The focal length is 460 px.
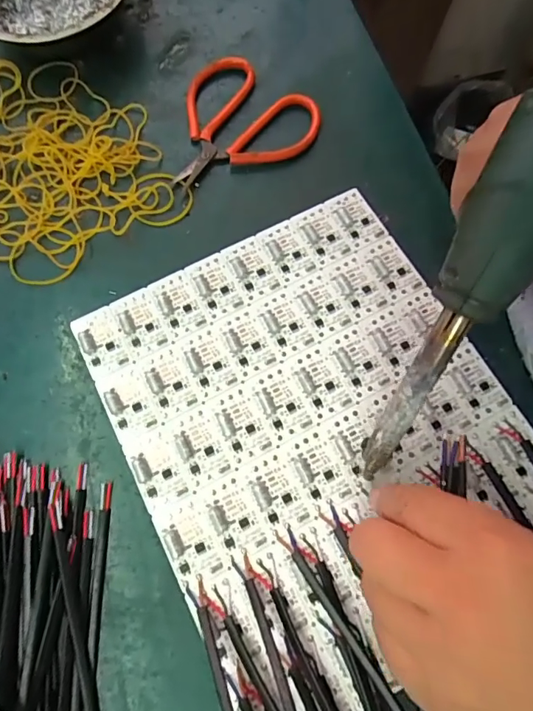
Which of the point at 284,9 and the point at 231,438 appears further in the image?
the point at 284,9

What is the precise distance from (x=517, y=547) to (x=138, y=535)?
17.0 cm

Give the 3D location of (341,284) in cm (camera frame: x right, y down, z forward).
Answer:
(4.4, -4.4, 28.4)

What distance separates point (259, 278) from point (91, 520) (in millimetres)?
165

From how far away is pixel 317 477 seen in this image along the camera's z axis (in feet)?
0.852

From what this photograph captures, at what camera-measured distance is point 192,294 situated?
27.9 cm

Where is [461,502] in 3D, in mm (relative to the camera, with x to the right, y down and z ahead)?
(76, 57, 203)

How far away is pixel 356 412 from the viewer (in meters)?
0.269

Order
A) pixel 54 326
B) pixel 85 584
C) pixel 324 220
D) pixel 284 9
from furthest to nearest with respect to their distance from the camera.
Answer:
pixel 284 9 > pixel 324 220 > pixel 54 326 > pixel 85 584

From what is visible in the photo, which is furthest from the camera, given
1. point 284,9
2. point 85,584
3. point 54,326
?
point 284,9

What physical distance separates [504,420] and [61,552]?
0.244 metres

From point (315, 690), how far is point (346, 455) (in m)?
0.107

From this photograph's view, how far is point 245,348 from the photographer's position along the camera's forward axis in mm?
274

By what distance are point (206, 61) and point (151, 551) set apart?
0.326 metres

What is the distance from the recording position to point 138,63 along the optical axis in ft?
1.039

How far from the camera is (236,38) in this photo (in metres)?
0.324

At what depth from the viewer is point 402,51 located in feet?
2.868

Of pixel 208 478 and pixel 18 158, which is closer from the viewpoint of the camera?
pixel 208 478

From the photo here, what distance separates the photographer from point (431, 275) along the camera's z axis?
29.4 centimetres

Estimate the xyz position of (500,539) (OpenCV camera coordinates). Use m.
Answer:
(0.079, 0.062, 0.177)

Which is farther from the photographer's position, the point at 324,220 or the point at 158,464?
the point at 324,220

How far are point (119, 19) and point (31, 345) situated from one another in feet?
0.855

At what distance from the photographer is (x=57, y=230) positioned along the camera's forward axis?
282 millimetres
